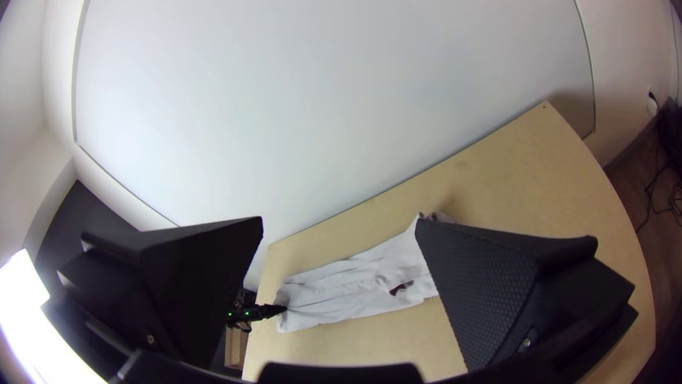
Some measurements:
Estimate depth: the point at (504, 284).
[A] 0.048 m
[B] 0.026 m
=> A
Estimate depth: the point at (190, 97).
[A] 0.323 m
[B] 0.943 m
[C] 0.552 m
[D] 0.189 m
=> C
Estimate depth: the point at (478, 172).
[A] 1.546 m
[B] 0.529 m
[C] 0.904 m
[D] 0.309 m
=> B
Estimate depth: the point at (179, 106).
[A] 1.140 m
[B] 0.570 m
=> B
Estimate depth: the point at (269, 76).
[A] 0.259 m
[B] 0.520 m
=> B
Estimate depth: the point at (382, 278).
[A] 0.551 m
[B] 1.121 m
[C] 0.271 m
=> A
